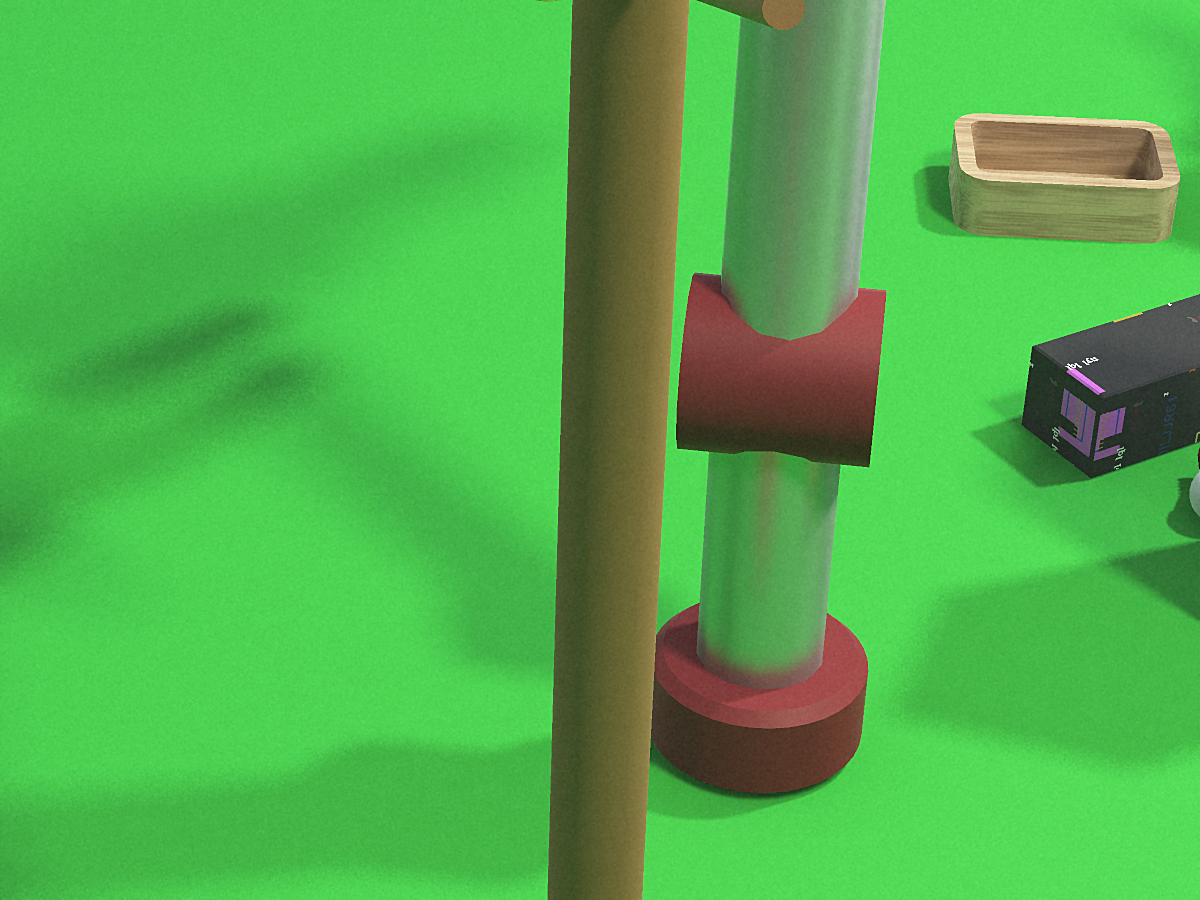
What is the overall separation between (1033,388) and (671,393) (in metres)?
0.144

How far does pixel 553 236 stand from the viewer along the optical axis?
1.245m

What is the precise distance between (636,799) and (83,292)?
0.580 m

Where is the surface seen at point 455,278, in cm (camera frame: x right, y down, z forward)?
(-6.2, -7.3, 121.2)

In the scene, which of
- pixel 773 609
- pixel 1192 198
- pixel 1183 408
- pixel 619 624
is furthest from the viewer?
pixel 1192 198

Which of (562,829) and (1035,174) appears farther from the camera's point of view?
(1035,174)

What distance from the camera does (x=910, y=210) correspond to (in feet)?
4.185

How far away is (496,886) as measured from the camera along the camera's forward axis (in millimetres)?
894

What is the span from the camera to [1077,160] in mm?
1301

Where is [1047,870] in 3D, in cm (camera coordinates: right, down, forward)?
(14.3, 13.5, 90.8)

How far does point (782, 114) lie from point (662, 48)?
26.4 centimetres

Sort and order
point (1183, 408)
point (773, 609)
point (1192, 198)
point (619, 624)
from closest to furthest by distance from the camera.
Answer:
point (619, 624)
point (773, 609)
point (1183, 408)
point (1192, 198)

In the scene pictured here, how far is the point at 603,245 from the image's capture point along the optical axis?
593 mm

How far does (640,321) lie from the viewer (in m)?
0.603

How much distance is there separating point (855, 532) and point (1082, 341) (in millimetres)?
128

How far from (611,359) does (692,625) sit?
355 mm

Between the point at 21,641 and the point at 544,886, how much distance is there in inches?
8.66

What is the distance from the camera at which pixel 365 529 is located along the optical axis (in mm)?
1054

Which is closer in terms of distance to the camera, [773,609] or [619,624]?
[619,624]

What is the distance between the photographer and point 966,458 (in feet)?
3.633

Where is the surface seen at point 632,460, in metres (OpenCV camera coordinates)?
(0.007, 0.002, 0.623)

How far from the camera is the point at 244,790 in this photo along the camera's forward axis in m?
0.928
